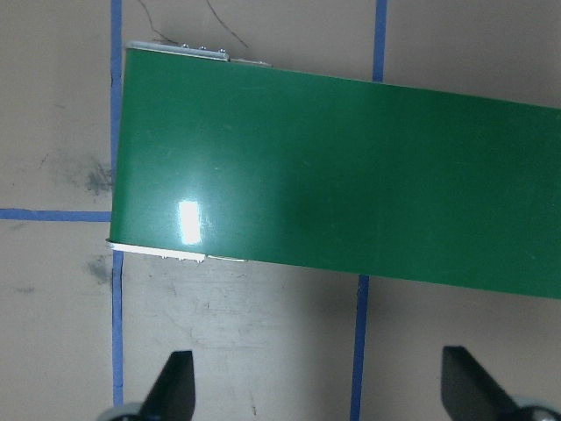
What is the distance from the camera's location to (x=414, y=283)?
1.315 feet

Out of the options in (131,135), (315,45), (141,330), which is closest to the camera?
(131,135)

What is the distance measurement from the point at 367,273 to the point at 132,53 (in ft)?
0.818

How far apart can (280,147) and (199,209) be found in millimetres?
80

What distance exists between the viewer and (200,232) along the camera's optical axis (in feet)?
1.055

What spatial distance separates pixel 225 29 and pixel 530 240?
322 millimetres

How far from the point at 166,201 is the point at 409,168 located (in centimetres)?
19.5

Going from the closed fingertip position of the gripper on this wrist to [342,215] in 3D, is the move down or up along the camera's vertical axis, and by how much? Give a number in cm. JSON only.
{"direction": "up", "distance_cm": 5.4}

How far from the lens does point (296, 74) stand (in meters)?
0.314

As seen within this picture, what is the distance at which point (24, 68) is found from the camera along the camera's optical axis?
0.376 meters

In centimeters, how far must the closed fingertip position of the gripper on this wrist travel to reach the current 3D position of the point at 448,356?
5.0

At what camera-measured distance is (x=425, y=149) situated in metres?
0.323

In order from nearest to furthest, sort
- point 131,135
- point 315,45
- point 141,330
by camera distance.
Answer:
1. point 131,135
2. point 315,45
3. point 141,330

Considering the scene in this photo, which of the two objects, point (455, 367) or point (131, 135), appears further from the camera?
point (131, 135)

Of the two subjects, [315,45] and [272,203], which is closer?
[272,203]

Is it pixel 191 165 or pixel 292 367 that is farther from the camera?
pixel 292 367

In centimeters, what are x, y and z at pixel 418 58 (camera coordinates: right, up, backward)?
(12.5, 14.1, -37.7)

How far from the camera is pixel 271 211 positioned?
0.323 m

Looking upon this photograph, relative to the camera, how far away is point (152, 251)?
0.322m

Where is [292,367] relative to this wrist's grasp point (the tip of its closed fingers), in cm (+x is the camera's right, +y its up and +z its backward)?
(-0.4, -10.0, -24.8)

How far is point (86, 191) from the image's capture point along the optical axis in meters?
0.389

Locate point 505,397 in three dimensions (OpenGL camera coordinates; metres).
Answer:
(0.061, -0.052, -0.111)

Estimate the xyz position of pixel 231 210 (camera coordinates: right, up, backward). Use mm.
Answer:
(-42, -1, -322)

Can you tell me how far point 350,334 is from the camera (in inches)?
15.97

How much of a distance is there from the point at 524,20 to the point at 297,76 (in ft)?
0.767

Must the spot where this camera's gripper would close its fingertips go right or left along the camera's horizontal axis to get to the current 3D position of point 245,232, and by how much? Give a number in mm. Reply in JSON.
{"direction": "left", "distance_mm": 42}

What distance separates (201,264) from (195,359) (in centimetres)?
9.7
